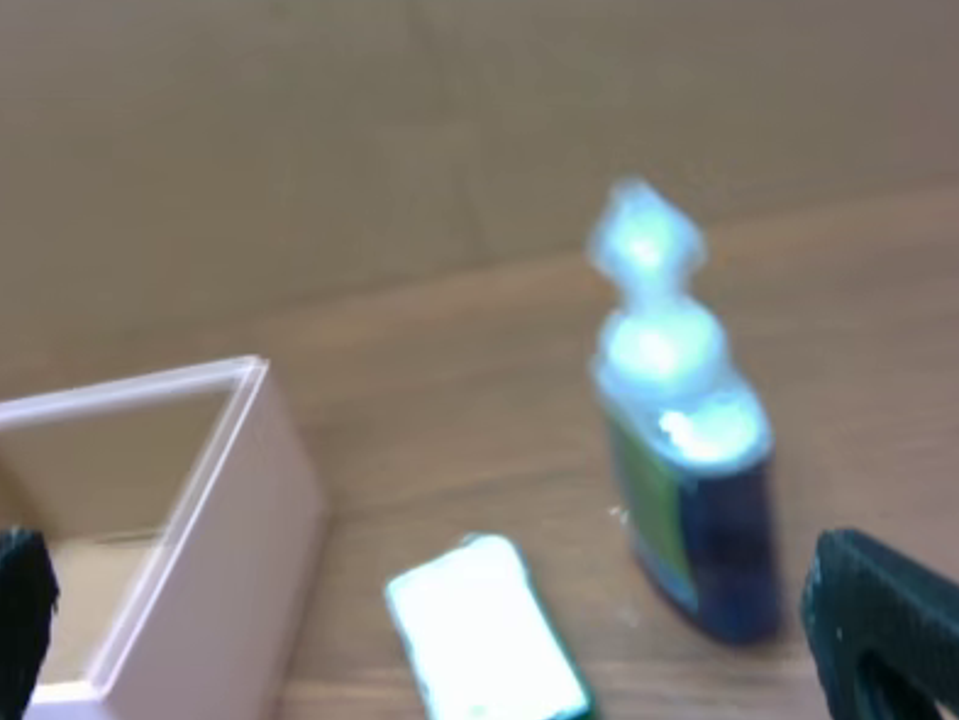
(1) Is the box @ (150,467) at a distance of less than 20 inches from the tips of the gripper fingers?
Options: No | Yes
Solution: Yes
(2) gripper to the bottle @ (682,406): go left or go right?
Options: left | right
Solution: right
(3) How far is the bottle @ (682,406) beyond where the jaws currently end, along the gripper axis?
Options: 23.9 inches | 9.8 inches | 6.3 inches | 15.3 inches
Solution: 6.3 inches
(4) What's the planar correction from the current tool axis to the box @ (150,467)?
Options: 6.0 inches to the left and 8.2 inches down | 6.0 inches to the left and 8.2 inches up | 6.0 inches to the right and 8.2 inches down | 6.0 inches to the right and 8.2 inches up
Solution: 6.0 inches to the left and 8.2 inches down
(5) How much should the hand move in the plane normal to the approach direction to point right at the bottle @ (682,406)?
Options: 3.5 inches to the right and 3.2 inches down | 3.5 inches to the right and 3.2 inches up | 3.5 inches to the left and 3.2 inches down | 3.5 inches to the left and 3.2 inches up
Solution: 3.5 inches to the right and 3.2 inches down
